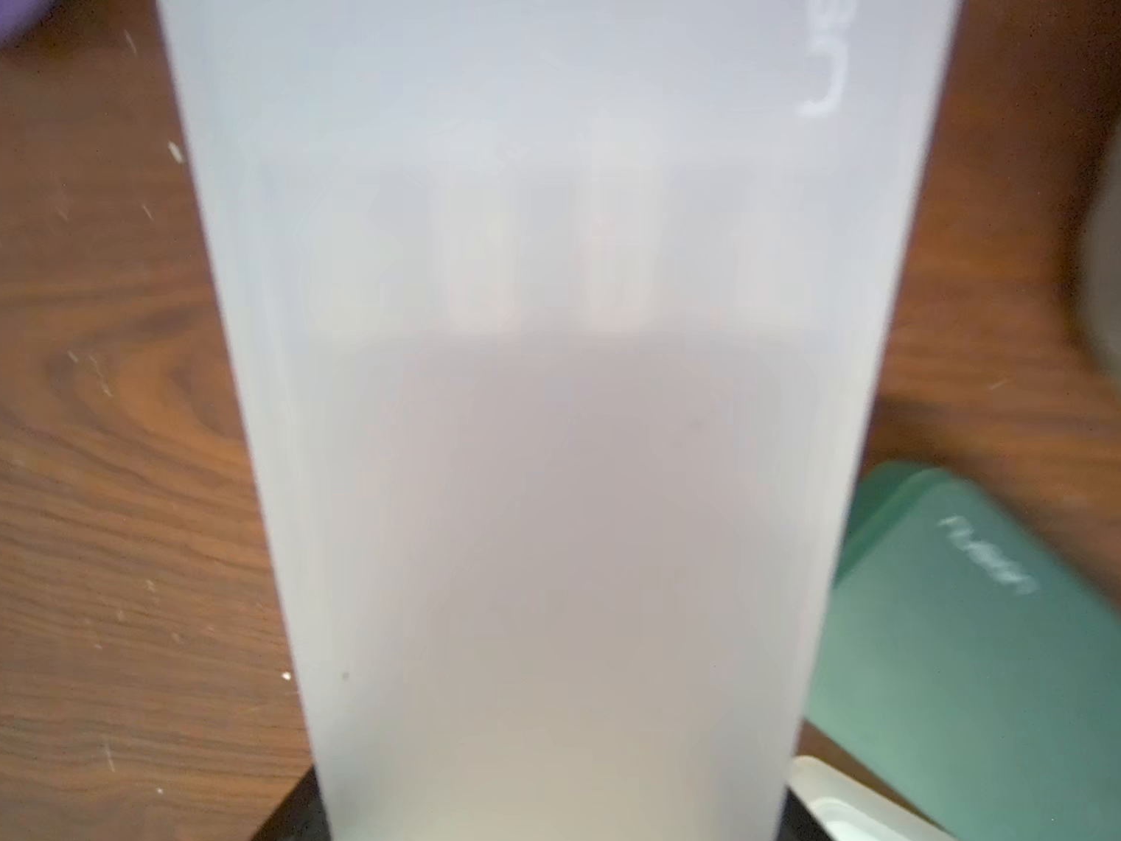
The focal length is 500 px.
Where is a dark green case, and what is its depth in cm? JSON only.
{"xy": [989, 686], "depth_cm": 13.4}
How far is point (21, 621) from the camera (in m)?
0.19
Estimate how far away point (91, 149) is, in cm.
15.1
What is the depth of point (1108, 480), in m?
0.14
